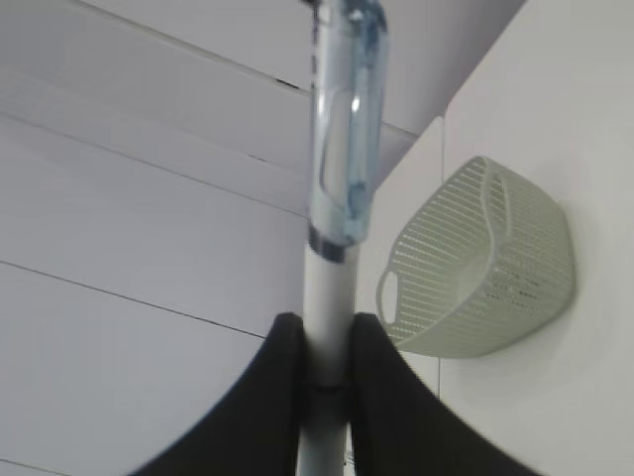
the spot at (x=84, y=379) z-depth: 1.011 metres.
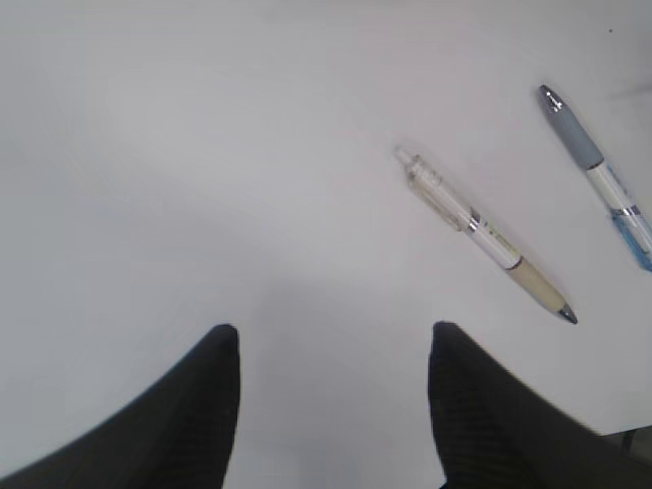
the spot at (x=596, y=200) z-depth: 0.306 metres.
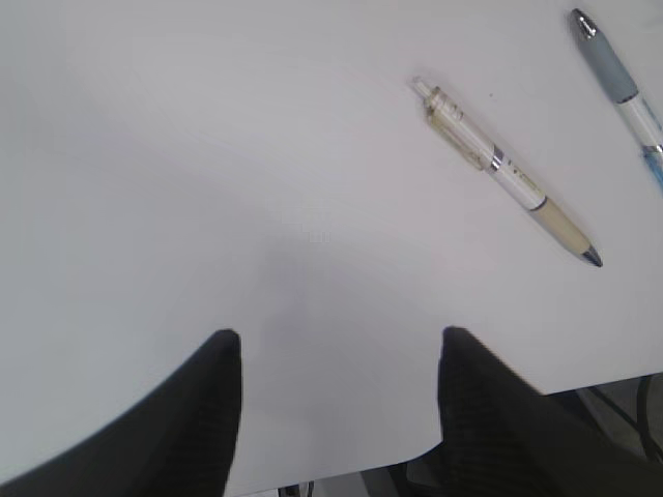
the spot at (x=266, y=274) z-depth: 0.269 metres.
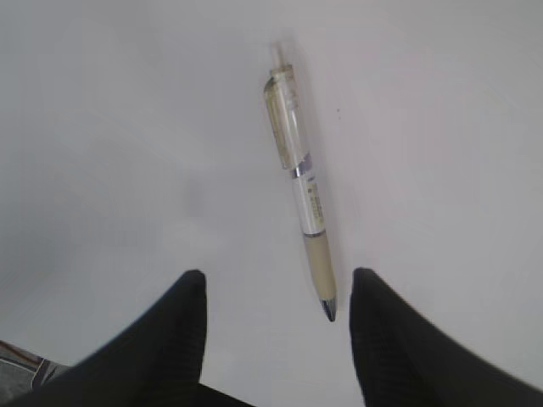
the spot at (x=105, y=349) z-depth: 0.079 metres.
